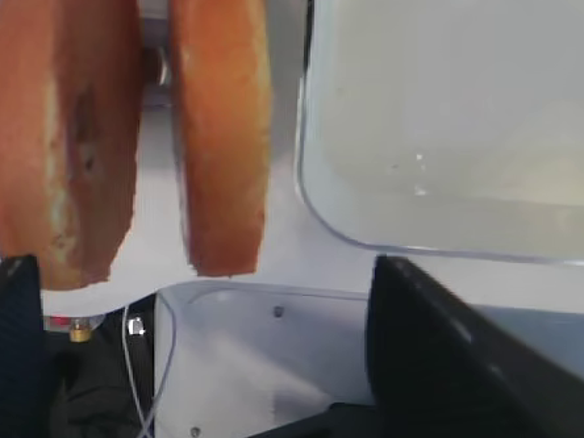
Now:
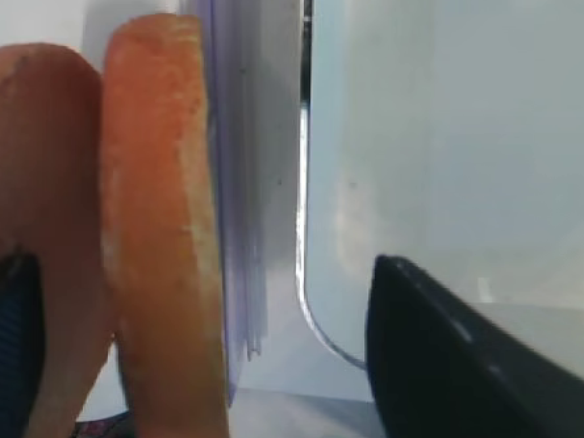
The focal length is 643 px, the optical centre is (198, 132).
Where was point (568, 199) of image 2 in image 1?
[511, 103]
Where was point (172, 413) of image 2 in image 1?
[225, 194]
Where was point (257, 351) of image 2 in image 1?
hidden
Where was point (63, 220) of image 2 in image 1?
[112, 83]
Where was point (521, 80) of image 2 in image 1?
[478, 1]
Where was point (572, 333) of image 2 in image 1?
[511, 219]
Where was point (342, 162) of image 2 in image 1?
[330, 70]
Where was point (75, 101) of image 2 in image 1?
out of view
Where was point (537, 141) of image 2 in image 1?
[488, 53]
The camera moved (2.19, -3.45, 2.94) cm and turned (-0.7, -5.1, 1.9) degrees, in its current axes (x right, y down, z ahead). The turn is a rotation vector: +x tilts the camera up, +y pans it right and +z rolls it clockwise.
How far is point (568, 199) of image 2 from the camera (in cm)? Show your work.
Match in image 1: (511, 103)
Lens distortion: small
Corrected for the turn = (511, 103) rotated by (0.7, 5.1, -1.9) degrees = (584, 82)
Shift in y = 82 - 199 = -117 px
Pixels from centre = 82 - 132 = -50 px
Depth = (focal length * move down - pixels from centre * move ahead) / shift = (643 * (-3.45) - (-50) * 2.94) / (-117) = (-2218.35 - (-147)) / (-117) = -2071.35 / (-117) = 17.7 cm
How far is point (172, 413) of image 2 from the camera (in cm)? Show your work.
Match in image 1: (225, 194)
Lens distortion: small
Corrected for the turn = (225, 194) rotated by (0.7, 5.1, -1.9) degrees = (285, 185)
Shift in y = 185 - 413 = -228 px
Pixels from centre = 185 - 132 = 53 px
Depth = (focal length * move down - pixels from centre * move ahead) / shift = (643 * (-3.45) - 53 * 2.94) / (-228) = (-2218.35 - 155.82) / (-228) = -2374.17 / (-228) = 10.4 cm
